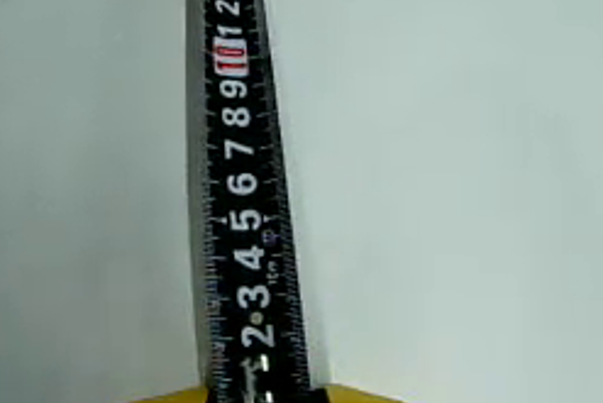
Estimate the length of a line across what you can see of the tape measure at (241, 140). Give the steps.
Real size ~ 2.1 cm
Opposite edges: (202, 144), (279, 137)
Size in the image = sqrt((279 - 202)**2 + (144 - 137)**2) = 77 px
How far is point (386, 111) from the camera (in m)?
0.157
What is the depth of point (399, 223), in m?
0.143
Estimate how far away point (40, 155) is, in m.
0.153
